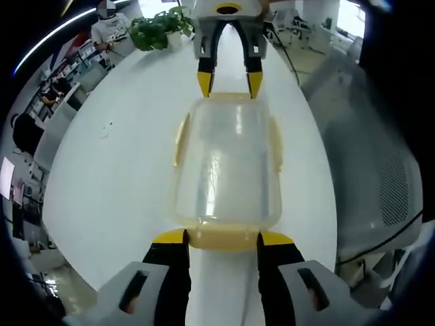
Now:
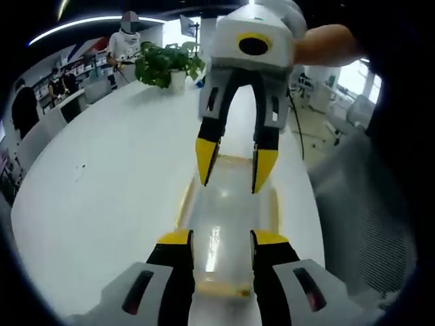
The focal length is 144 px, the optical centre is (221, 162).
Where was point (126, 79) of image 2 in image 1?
[121, 55]
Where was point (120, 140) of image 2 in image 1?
[138, 94]
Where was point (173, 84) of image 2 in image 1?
[171, 44]
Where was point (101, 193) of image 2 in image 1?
[133, 132]
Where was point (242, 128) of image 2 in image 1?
[239, 63]
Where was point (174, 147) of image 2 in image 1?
[186, 84]
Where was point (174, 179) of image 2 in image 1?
[192, 102]
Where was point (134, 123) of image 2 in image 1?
[146, 80]
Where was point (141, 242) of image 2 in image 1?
[174, 148]
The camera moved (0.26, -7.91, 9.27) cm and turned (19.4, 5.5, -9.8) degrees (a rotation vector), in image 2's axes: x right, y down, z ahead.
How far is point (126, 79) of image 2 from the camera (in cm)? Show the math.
Match in image 1: (121, 55)
Lens distortion: too large to triangulate
Depth by eye ≈ 100.0 cm
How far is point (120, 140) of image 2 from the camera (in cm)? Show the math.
Match in image 1: (138, 94)
Lens distortion: too large to triangulate
Depth by eye ≈ 35.6 cm
